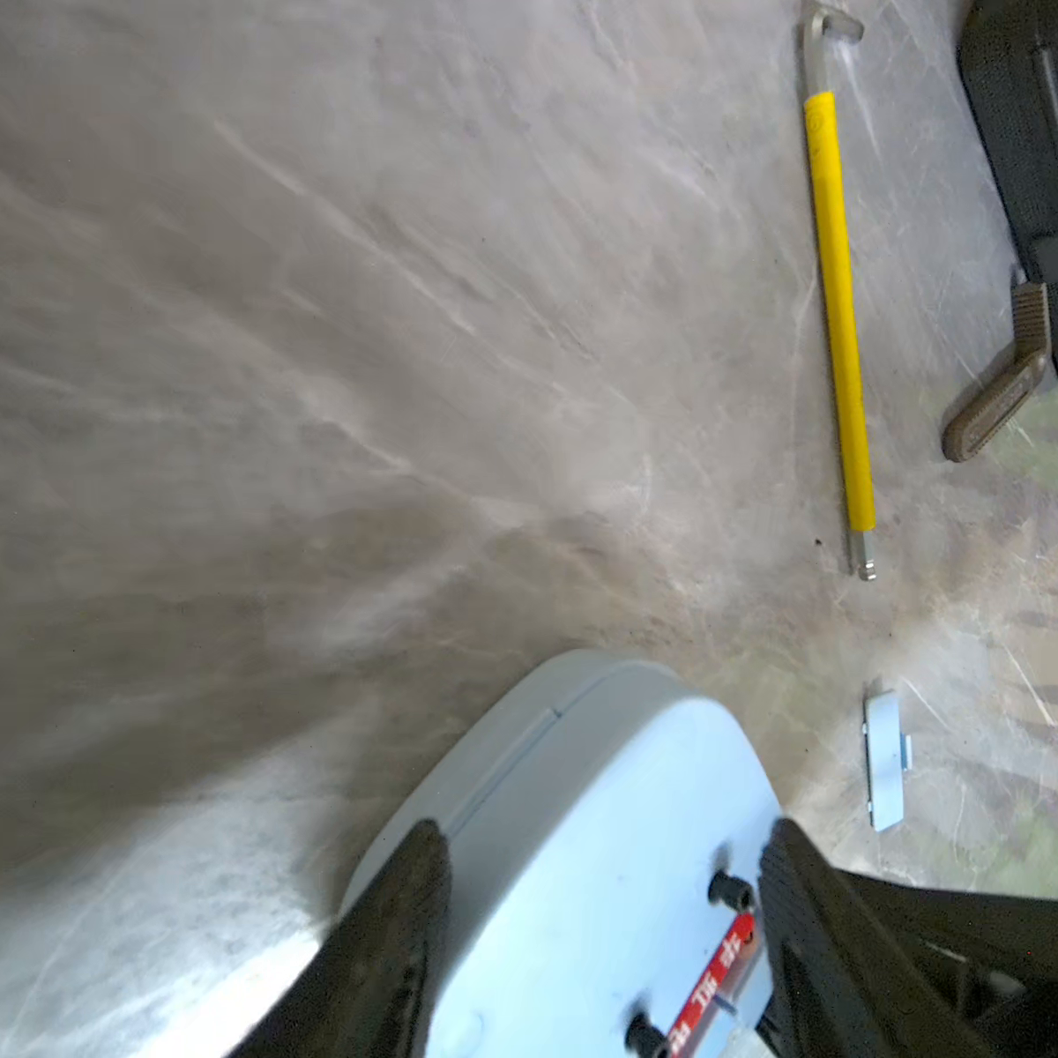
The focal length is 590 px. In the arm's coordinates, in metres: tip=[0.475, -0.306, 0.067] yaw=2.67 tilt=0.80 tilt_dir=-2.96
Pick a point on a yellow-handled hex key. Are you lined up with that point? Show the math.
Yellow-handled hex key: pixel (859, 504)
Going straight down, the gripper lands at: (576, 838)
Offset right in the picture: about 0.156 m
Offset up in the picture: about 0.055 m
Picture right, in the arm's axes = (cos(yaw), sin(yaw)) = (cos(2.67), sin(2.67)) = (-0.891, 0.454)
Picture up, in the arm's axes = (-sin(yaw), cos(yaw)) = (-0.454, -0.891)
Move = offset right * picture right + offset up * picture up = 0.156 * (-0.891, 0.454) + 0.055 * (-0.454, -0.891) = (-0.164, 0.022) m
Goal = tip + move = (0.475, -0.306) + (-0.164, 0.022) = (0.311, -0.284) m
Distance to move = sqrt((-0.164)^2 + 0.022^2) = 0.165 m
Lined up (within 0.02 m)? 0.165 >= 0.02, so no
